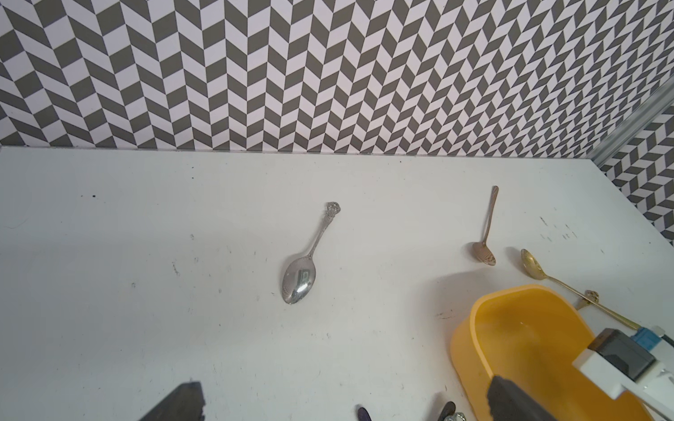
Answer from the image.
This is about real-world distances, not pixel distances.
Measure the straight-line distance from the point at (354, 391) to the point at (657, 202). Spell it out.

Eighty-seven centimetres.

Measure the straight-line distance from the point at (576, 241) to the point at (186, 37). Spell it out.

Seventy centimetres.

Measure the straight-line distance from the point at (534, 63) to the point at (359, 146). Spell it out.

Thirty-two centimetres.

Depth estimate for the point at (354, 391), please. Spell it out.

Thirty-one centimetres.

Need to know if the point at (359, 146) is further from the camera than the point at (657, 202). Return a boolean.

False

